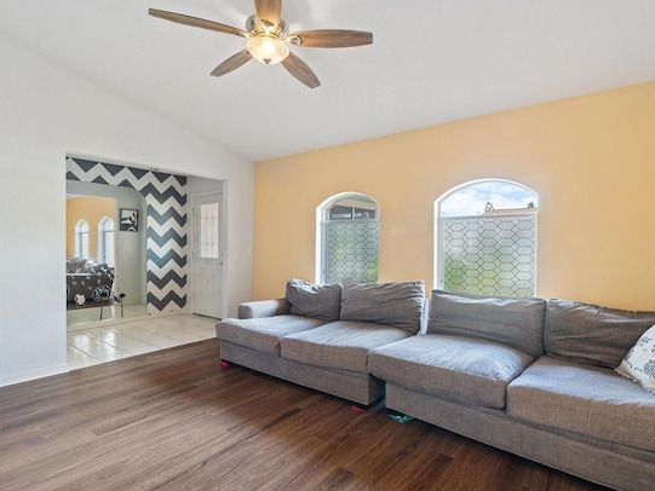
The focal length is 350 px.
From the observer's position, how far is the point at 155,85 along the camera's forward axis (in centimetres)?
374

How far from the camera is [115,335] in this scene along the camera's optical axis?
4830 mm

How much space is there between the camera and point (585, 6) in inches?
79.1

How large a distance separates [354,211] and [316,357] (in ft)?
6.97

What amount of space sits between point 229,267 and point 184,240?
170 centimetres

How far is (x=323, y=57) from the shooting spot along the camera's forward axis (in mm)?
2893

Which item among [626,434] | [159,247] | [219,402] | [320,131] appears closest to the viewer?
[626,434]

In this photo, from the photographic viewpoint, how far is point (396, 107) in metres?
3.38

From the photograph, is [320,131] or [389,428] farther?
[320,131]

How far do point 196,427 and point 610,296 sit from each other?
3222 millimetres

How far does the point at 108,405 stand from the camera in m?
2.76

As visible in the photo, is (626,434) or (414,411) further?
(414,411)

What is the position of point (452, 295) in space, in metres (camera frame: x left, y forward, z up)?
(-1.12, 3.09, -0.45)

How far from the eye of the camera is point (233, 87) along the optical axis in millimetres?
3542

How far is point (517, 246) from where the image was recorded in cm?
318

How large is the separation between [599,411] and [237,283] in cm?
450

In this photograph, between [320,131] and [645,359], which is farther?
[320,131]

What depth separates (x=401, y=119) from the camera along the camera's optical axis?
3571 mm

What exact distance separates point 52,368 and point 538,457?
13.4ft

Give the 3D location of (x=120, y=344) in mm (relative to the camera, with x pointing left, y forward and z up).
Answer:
(2498, 4421, -1201)

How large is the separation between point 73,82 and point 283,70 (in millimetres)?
2201

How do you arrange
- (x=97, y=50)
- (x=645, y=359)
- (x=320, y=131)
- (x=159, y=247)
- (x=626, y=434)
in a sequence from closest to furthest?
1. (x=626, y=434)
2. (x=645, y=359)
3. (x=97, y=50)
4. (x=320, y=131)
5. (x=159, y=247)

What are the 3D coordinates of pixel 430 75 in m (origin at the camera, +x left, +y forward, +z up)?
(-0.85, 2.86, 1.39)
